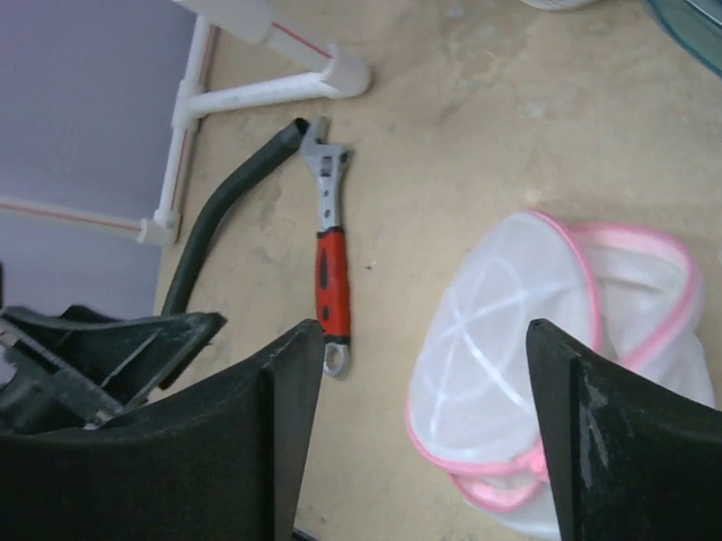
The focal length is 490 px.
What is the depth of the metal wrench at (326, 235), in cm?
48.8
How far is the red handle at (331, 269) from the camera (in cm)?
44.7
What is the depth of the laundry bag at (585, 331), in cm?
26.1
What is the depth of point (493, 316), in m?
0.269
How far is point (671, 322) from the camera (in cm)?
20.9
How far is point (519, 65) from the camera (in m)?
0.354
